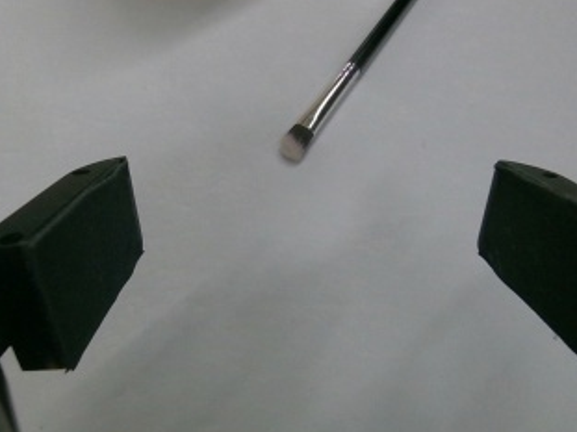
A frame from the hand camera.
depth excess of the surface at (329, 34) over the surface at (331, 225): 48 mm
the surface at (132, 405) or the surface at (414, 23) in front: the surface at (132, 405)
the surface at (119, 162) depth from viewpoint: 90 mm
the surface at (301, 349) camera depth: 123 mm
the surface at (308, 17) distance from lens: 197 mm
